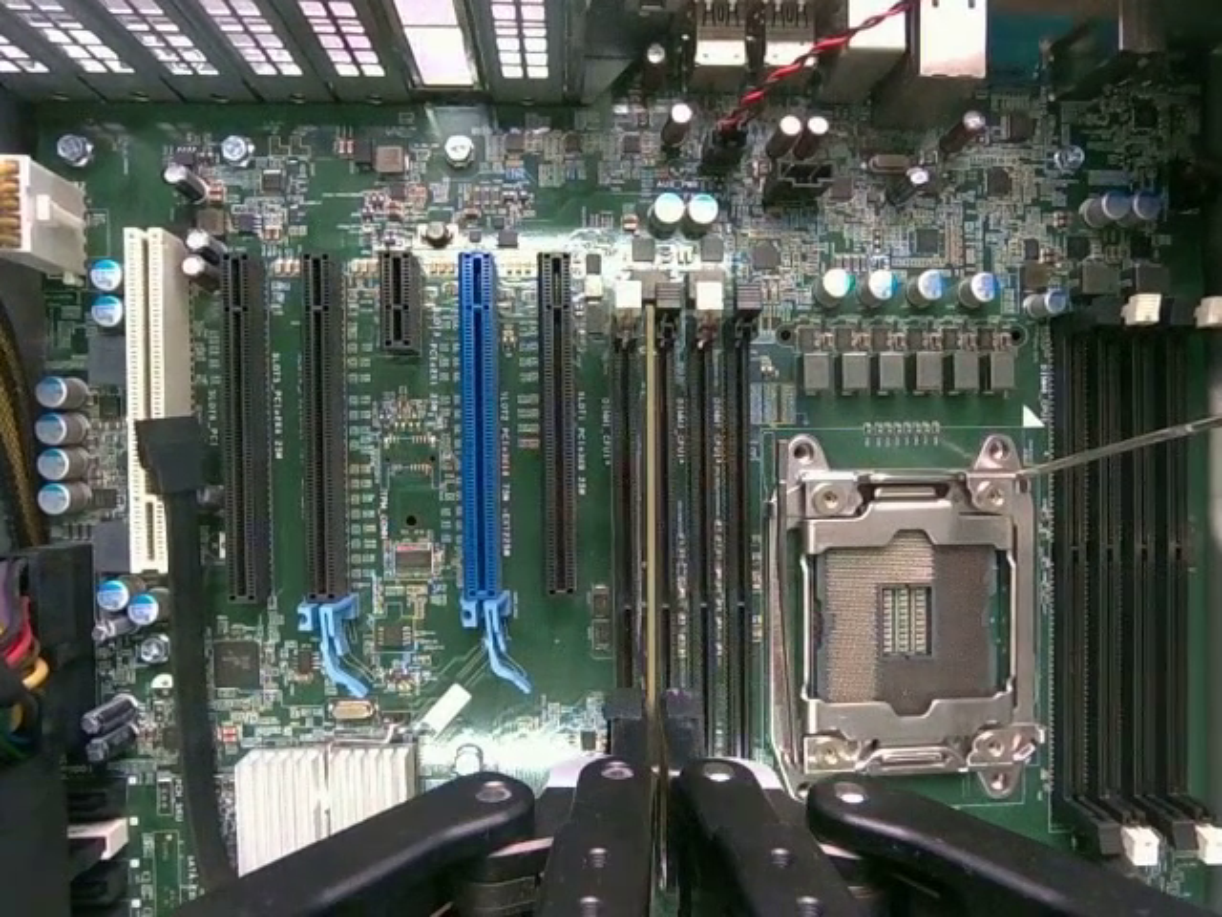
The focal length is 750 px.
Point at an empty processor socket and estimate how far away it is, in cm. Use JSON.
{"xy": [898, 614], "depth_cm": 20.9}
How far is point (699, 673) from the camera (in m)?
0.205
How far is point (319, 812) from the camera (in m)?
0.194
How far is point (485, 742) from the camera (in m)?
0.204
